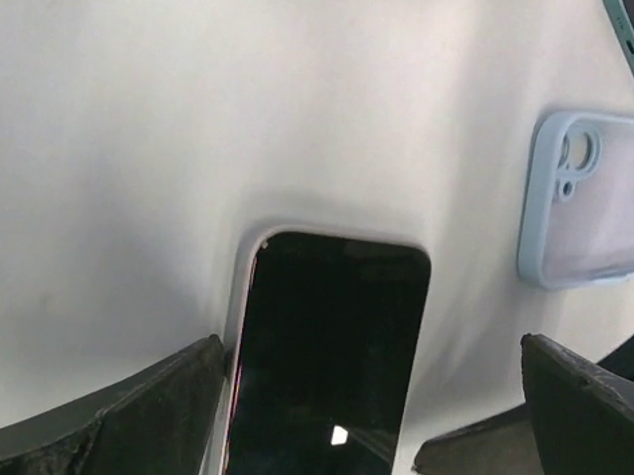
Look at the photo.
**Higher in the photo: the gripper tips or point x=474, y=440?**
the gripper tips

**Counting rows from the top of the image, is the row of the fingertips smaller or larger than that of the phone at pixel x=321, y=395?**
smaller

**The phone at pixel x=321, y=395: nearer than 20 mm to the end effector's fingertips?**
no

